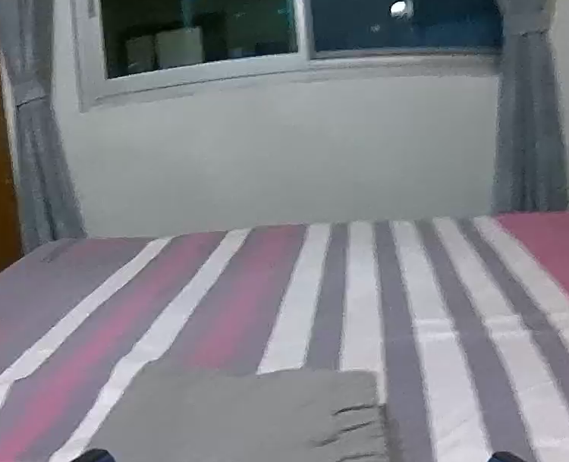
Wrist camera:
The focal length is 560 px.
what depth is the spot at pixel <481, 224> at
[meters] No need to be exact. Approx. 1.3 meters
Give an estimate of the distance between the spot at pixel <508, 388> and the spot at pixel <444, 52>. [meters] No need to be exact. Approx. 1.6 meters
please estimate depth for the spot at pixel <244, 74>
[meters] No need to be exact. Approx. 2.0 meters
Estimate the camera's range to the spot at pixel <11, 231>. [meters] No need to be exact. Approx. 2.2 meters
Can you tell how far the spot at pixel <444, 52> is from the camera? [meters] No need to be exact. Approx. 2.0 meters
